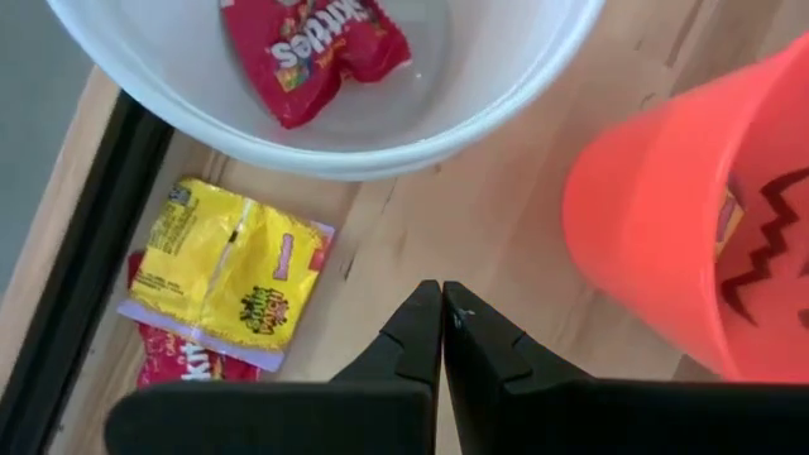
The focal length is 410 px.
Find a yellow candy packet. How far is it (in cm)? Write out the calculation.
Pixel: (234, 257)
Opposite edges: (149, 240), (305, 302)
Size in the image = √((305 - 149)² + (302 - 240)²) = 168 px
Actual size ≈ 8.0 cm
Depth = focal length · actual size / size in the image = 410 · 8.0 / 168 = 19.5 cm
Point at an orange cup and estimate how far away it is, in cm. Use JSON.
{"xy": [627, 244], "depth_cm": 16.0}
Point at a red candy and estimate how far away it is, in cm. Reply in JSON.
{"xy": [310, 43], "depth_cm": 17.9}
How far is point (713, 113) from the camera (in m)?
0.127
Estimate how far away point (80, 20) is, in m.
0.092
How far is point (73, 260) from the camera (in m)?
0.191
